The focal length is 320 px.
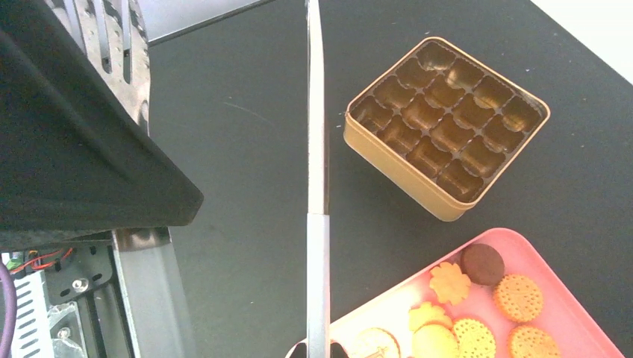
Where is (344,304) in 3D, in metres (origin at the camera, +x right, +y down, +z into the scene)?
(0.034, 0.134, 0.348)

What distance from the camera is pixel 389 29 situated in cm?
51.3

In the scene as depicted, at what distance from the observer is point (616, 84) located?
1.506 feet

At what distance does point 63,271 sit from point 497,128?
52.6cm

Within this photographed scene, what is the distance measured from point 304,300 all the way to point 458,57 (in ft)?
1.173

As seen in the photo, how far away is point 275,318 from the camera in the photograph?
0.345 meters

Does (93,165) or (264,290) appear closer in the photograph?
(93,165)

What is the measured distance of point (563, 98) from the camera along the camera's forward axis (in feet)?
1.479

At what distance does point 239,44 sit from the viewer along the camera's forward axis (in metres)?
0.509

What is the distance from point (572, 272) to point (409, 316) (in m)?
0.194

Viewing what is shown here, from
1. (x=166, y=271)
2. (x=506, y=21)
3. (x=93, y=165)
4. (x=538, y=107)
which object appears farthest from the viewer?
(x=506, y=21)

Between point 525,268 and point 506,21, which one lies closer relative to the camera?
point 525,268

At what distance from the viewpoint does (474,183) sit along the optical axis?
354 millimetres

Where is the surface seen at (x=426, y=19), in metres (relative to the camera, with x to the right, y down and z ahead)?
(0.184, -0.260, 0.520)

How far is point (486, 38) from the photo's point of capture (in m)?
0.501

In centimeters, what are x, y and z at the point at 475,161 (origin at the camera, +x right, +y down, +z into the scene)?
(18.6, -2.1, 36.7)

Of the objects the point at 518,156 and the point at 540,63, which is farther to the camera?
the point at 540,63

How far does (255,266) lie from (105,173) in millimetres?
308

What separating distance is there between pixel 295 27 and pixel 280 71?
9.3 centimetres

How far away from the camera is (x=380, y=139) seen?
0.365 meters

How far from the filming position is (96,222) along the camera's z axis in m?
0.071

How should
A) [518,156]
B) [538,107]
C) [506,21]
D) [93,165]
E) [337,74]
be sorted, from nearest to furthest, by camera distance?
[93,165]
[538,107]
[518,156]
[337,74]
[506,21]

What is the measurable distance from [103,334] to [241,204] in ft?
0.654
